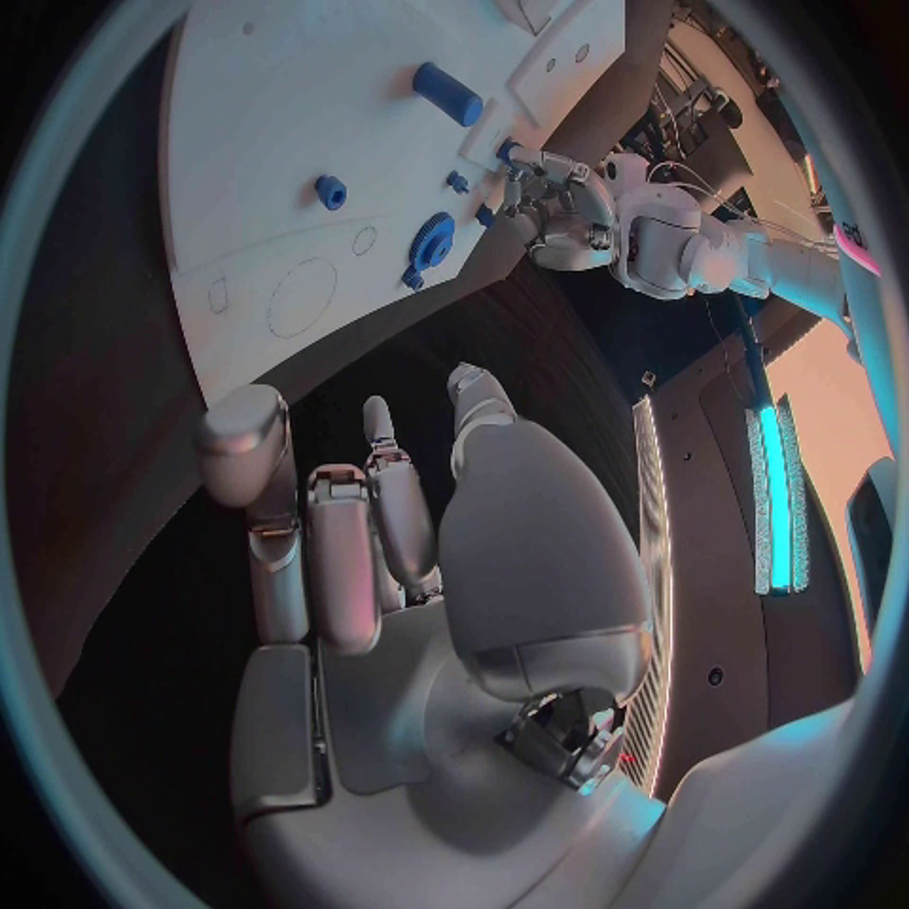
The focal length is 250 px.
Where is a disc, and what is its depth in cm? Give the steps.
Pixel: (430, 245)
Edge pixels: (419, 272), (447, 214)
Span in pixels = √((447 - 419)² + (272 - 214)²) = 64 px
Actual span ≈ 6.0 cm
Depth = focal length · actual span / span in pixels = 250 · 6.0 / 64 = 23.4 cm
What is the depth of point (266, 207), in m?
0.078
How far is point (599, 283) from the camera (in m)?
1.925
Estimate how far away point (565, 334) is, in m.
1.851
